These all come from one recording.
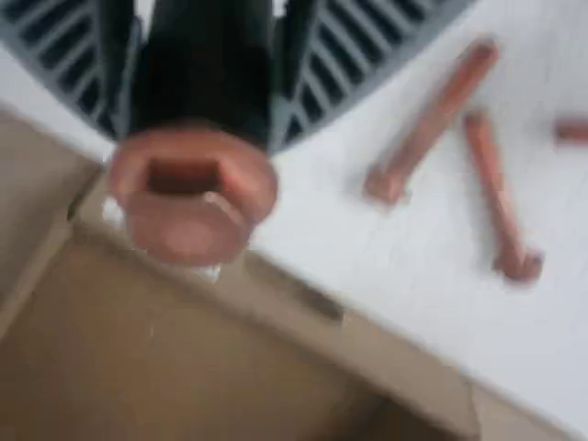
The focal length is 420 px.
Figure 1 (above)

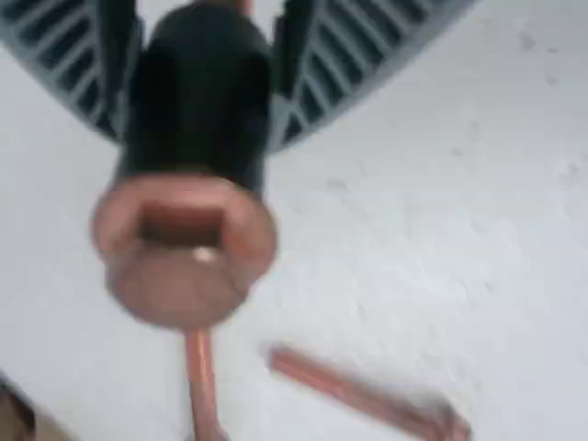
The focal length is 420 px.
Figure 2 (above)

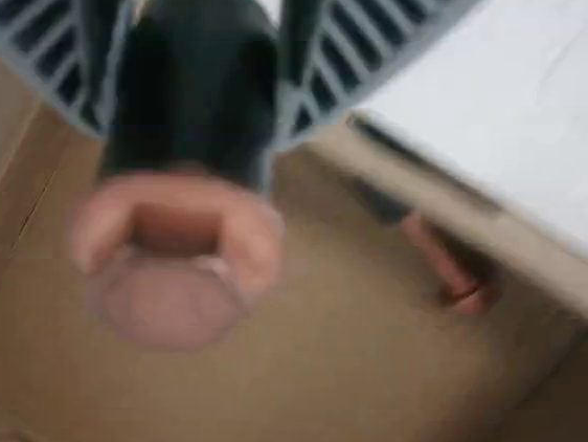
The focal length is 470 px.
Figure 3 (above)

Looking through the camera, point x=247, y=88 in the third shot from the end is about 4 inches away.
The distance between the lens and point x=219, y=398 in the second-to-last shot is 8 inches.
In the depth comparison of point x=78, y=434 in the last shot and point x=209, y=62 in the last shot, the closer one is point x=209, y=62 in the last shot.
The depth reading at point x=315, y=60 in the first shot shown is 4 inches.
